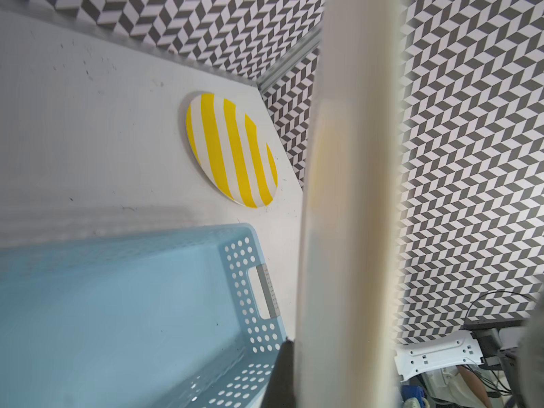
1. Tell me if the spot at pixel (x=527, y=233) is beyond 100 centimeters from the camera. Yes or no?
no
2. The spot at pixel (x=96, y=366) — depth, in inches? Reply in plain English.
The spot at pixel (x=96, y=366) is at a depth of 9.7 inches.
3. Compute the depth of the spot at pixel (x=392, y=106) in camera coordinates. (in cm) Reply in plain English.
The spot at pixel (x=392, y=106) is at a depth of 6.5 centimeters.
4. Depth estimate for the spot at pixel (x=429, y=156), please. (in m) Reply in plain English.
From where the picture was taken, the spot at pixel (x=429, y=156) is about 0.579 meters away.
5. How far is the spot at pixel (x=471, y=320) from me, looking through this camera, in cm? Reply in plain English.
From where the picture was taken, the spot at pixel (x=471, y=320) is about 63.5 centimeters away.
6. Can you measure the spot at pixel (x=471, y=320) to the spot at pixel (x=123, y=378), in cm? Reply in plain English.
distance from the spot at pixel (x=471, y=320) to the spot at pixel (x=123, y=378) is roughly 86.4 centimeters
